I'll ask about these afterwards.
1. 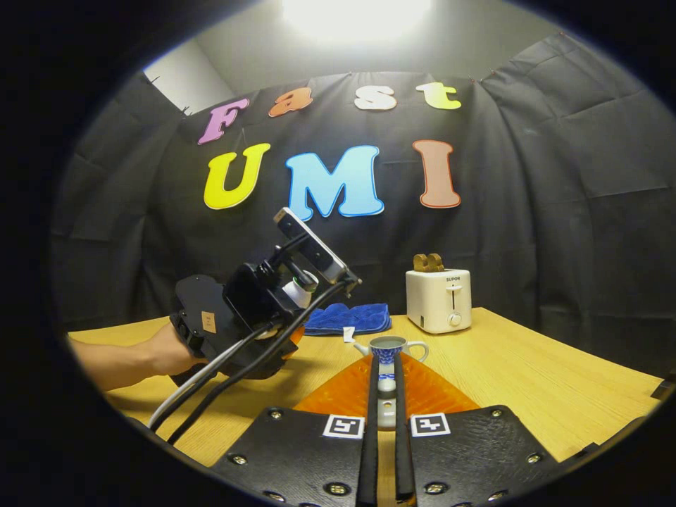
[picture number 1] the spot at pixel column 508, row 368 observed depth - 21.6 cm
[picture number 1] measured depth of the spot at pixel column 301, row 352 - 42.7 cm
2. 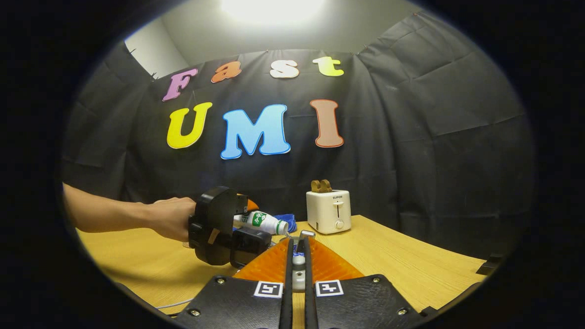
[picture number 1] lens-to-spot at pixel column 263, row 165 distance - 81.4 cm
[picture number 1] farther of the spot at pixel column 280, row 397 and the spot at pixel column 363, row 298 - The spot at pixel column 363, row 298
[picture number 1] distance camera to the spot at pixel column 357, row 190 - 73.5 cm
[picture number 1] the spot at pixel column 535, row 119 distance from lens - 43.4 cm
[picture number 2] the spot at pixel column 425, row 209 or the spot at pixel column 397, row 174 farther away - The spot at pixel column 397, row 174
